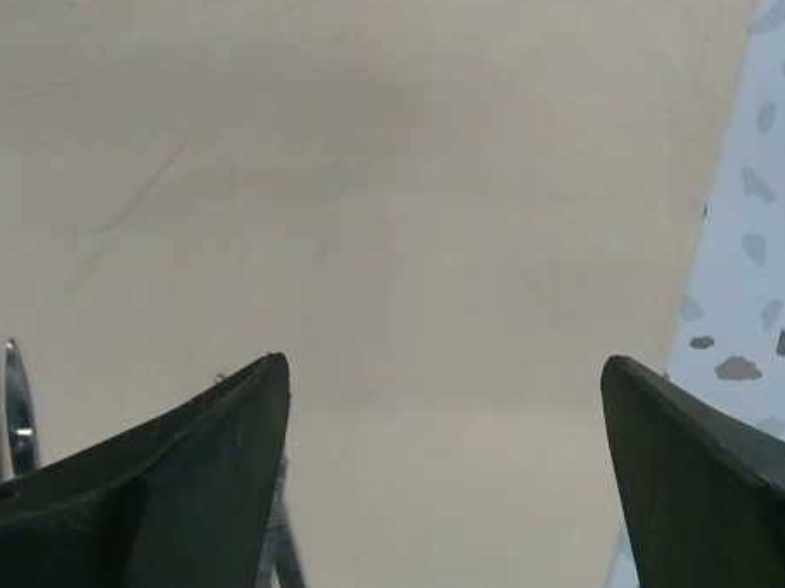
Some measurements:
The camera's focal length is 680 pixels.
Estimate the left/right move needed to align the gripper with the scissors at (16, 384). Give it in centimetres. Left: 17.6 centimeters.
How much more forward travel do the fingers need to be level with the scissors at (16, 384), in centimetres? 6.4 centimeters.
